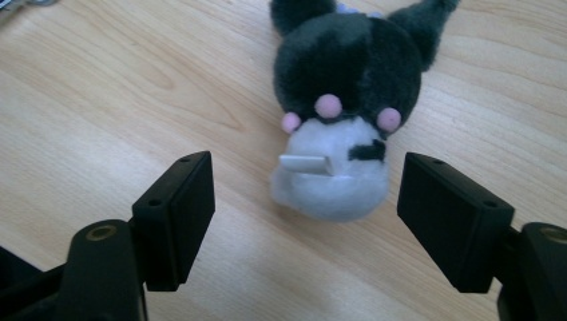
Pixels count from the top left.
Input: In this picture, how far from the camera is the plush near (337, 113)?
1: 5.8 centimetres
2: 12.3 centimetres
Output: 2: 12.3 centimetres
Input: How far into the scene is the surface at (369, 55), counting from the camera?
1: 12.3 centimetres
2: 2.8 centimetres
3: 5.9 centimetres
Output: 1: 12.3 centimetres
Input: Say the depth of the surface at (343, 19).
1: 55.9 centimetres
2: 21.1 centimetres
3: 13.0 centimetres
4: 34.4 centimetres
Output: 3: 13.0 centimetres
